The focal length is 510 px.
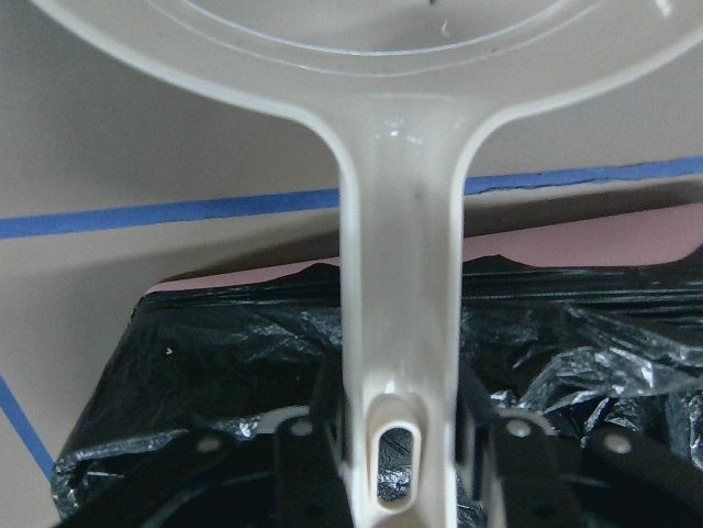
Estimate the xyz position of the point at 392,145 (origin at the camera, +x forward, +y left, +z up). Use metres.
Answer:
(0.125, -0.009, 0.029)

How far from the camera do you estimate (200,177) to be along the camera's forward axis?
0.205 meters

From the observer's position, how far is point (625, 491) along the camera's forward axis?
0.092 meters

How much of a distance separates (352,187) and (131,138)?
116 mm

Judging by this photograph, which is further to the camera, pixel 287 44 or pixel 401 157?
pixel 287 44

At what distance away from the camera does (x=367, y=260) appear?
127mm

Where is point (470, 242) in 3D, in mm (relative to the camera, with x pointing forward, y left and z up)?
(230, -52, 9)

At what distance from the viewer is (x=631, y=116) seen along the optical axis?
220 millimetres

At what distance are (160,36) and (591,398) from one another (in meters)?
0.158

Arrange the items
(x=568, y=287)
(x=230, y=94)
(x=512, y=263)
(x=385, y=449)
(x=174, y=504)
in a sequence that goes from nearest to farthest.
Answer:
(x=174, y=504), (x=230, y=94), (x=385, y=449), (x=568, y=287), (x=512, y=263)

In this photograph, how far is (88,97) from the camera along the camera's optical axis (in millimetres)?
184

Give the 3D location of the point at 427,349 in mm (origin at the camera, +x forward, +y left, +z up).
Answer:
(130, -18, -22)

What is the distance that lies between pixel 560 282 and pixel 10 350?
23.8 centimetres

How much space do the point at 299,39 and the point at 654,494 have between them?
0.144m

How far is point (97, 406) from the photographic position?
0.522 feet

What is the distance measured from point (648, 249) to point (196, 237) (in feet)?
0.627

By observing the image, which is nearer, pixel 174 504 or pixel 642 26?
pixel 174 504

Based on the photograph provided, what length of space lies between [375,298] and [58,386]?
19.3cm

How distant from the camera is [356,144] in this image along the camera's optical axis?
0.122 meters

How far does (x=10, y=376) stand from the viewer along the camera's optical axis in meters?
0.236

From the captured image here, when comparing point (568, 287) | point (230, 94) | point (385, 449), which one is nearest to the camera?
point (230, 94)

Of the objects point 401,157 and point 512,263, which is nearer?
point 401,157

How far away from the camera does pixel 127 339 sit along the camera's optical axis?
0.615 ft
